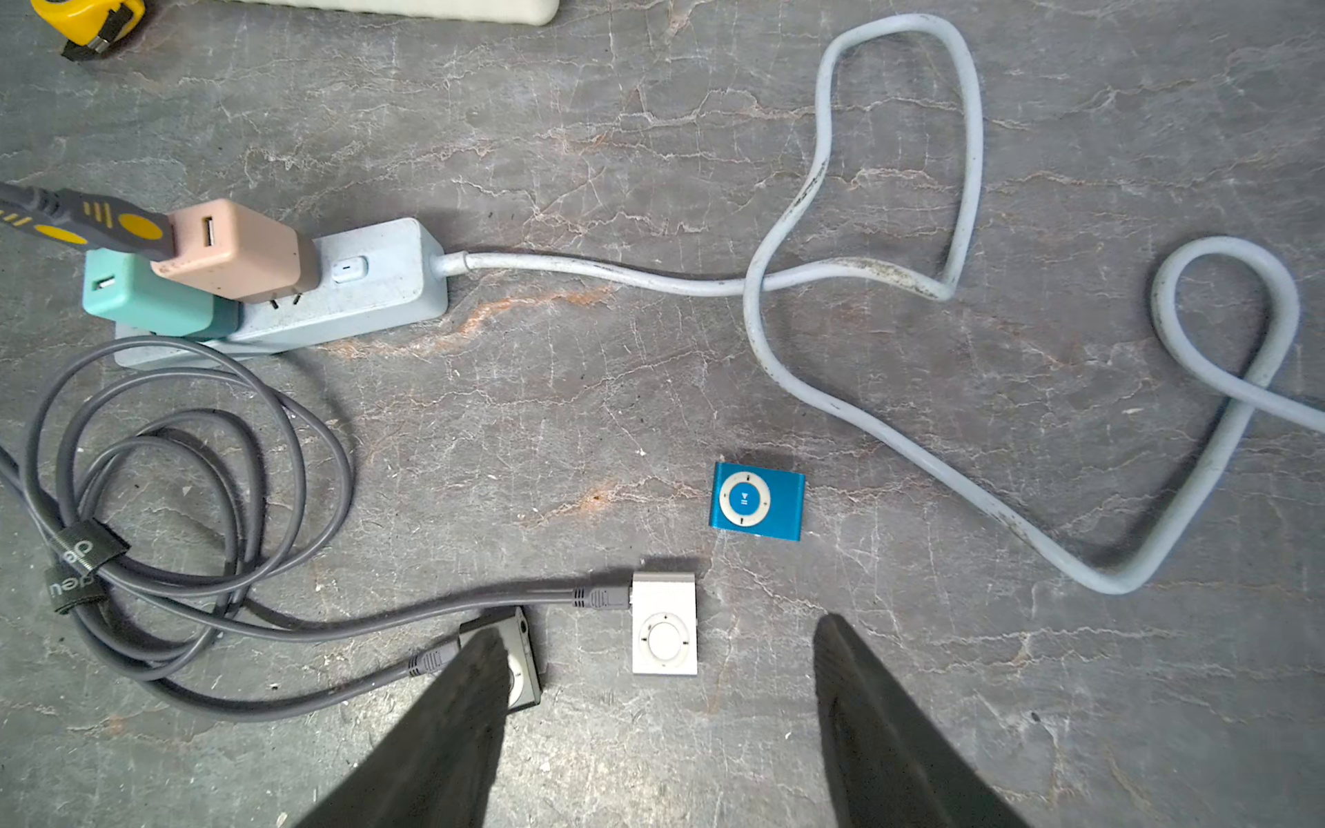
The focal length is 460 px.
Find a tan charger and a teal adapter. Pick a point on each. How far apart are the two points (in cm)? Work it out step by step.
Tan charger: pixel (241, 257), depth ≈ 19.7 cm
Teal adapter: pixel (126, 294), depth ≈ 19.3 cm
Offset across the image ≈ 4.8 cm
Depth offset = 19.7 - 19.3 = 0.4 cm
Straight-line distance = √(offset across the image² + depth offset²) = √(4.8² + 0.4²) = 4.8 cm
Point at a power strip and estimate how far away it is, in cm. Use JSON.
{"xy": [379, 288], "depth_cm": 23.2}
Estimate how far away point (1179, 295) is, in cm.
21.5
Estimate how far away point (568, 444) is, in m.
0.236
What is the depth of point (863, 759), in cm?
7.7
